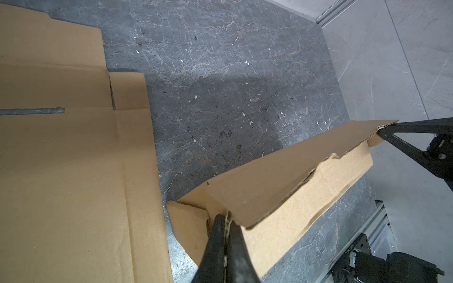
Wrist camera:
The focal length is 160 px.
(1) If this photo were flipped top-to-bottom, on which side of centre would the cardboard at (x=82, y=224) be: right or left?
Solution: Left.
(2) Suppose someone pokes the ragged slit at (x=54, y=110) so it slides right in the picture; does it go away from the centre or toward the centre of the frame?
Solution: Toward the centre.
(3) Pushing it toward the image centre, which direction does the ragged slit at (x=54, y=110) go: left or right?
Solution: Right.
